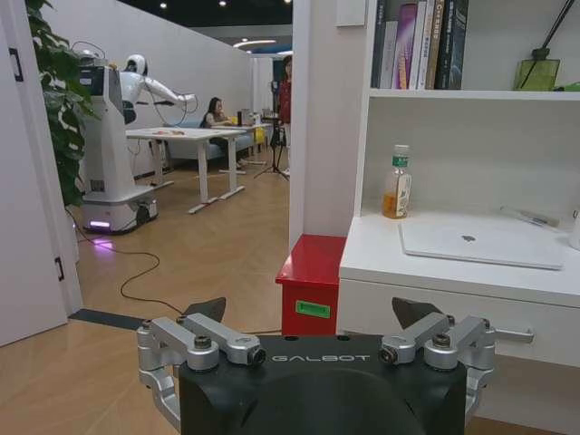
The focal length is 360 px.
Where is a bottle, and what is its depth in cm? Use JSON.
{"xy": [397, 189], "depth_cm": 96.9}
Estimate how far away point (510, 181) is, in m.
1.103
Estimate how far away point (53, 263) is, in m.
1.643
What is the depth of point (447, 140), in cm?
111.1
